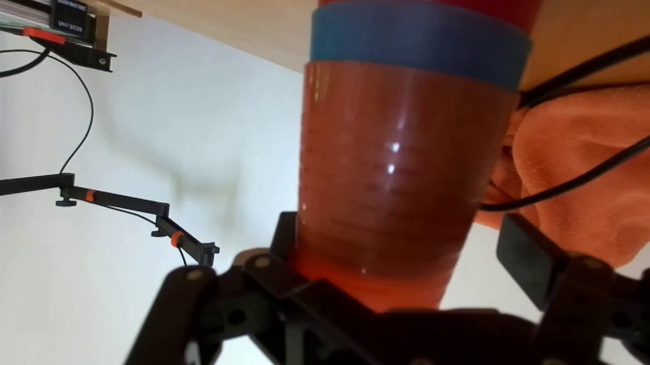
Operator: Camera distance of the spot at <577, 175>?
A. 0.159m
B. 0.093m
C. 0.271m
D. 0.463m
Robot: C. 0.271m
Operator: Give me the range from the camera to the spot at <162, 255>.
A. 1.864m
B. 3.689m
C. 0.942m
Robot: C. 0.942m
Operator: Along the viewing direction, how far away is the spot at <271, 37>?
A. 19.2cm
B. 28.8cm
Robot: B. 28.8cm
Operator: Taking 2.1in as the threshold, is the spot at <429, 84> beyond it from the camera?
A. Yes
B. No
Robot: A. Yes
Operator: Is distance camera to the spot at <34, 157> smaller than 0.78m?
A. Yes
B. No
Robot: B. No
